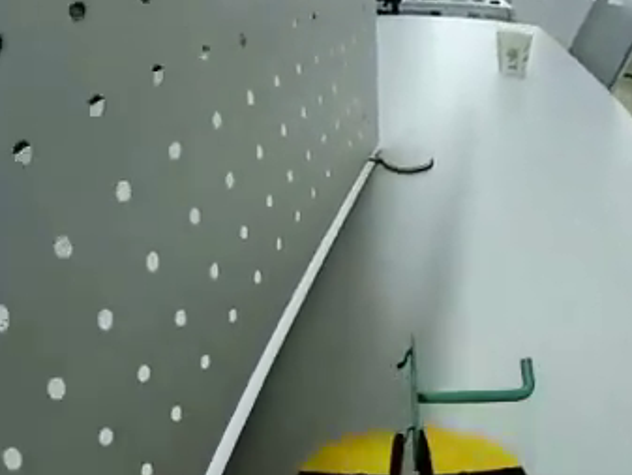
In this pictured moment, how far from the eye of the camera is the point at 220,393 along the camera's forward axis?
16.2 cm

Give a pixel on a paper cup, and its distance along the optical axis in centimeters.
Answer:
(512, 53), 60.6 centimeters

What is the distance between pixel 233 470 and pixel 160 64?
167 mm

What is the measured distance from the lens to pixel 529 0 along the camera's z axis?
13.304ft

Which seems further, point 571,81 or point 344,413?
point 571,81

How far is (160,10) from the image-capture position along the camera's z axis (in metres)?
0.102

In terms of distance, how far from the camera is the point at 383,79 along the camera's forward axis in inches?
25.00

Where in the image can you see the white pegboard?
(79, 162)

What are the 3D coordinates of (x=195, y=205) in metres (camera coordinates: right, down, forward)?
(-0.044, -0.011, 0.140)

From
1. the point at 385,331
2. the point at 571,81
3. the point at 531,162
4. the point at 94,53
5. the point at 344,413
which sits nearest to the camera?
the point at 94,53

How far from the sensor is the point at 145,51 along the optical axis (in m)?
0.102

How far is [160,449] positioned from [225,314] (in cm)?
6.4

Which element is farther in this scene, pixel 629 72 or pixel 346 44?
pixel 629 72

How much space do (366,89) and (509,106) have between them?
0.289 meters

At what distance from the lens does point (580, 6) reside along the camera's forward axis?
382.4 cm

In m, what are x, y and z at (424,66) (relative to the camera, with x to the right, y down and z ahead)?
(0.197, -0.333, 0.698)

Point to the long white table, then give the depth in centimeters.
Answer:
[586,256], 23.3 centimeters

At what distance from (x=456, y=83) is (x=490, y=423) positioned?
0.575 m

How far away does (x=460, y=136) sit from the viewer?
0.413m

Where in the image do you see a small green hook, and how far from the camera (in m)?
(481, 395), 0.170 m

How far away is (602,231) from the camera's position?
251 mm
